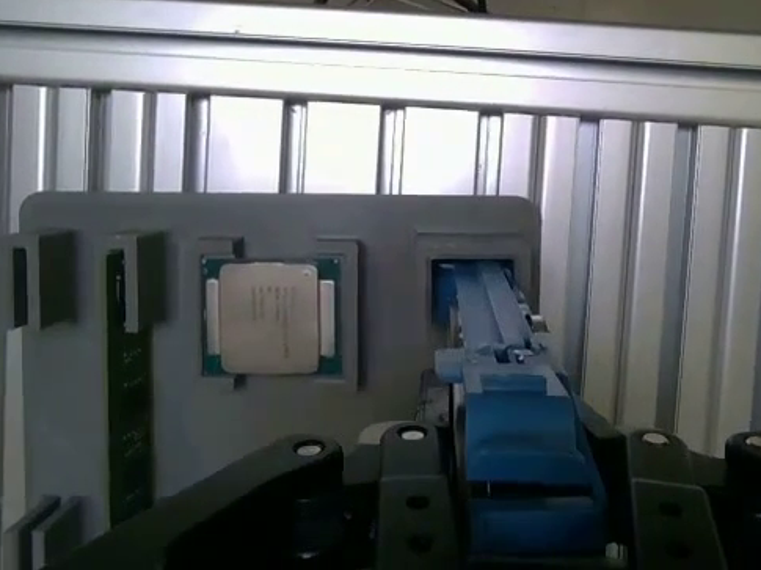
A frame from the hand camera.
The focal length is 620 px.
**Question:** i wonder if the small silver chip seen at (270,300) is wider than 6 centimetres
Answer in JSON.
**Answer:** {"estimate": false}

